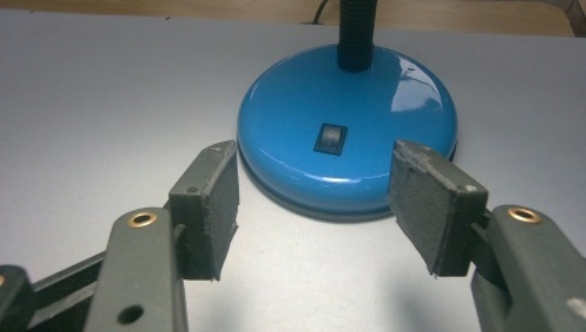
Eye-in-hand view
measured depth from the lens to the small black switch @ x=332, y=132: 7 inches
